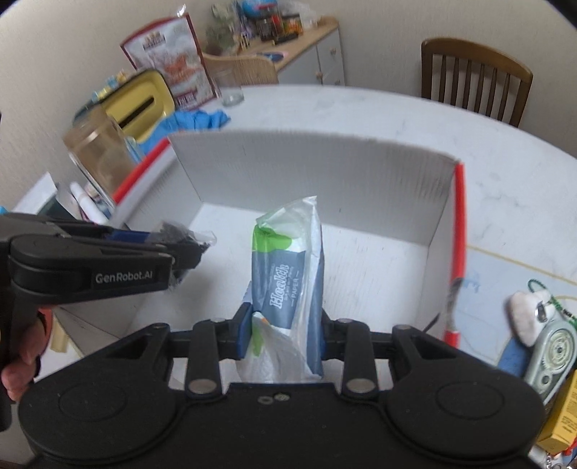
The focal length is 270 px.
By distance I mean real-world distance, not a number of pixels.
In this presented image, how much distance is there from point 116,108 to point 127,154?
0.784 feet

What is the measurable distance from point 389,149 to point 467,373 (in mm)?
164

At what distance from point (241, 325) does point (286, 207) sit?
67mm

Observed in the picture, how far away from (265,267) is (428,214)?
0.156 m

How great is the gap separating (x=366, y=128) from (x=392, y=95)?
0.441 feet

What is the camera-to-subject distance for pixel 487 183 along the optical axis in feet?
0.877

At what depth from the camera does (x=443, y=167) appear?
0.163m

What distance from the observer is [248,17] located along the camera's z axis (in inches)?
28.32

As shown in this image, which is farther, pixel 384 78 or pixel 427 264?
pixel 384 78

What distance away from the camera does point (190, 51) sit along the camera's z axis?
0.421 metres

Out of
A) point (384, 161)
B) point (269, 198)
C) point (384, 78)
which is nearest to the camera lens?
point (384, 161)

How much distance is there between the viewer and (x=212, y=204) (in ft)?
1.083

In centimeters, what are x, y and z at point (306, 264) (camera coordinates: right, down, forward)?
(1.1, 0.9, 13.0)

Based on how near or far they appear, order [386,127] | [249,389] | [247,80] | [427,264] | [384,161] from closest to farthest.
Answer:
1. [249,389]
2. [384,161]
3. [427,264]
4. [386,127]
5. [247,80]

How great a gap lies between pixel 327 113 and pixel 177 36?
13.73 inches

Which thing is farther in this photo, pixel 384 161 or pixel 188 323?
pixel 188 323

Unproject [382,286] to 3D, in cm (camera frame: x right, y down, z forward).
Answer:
(8.9, 3.6, 22.8)

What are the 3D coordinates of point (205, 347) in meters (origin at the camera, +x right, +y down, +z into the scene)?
(-0.024, 0.031, 0.075)

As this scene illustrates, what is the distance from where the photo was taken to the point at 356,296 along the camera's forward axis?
0.229 m

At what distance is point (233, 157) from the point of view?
0.819ft

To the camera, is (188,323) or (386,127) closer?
(188,323)

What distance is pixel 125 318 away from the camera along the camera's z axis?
24.4cm

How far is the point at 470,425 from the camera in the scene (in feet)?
0.118
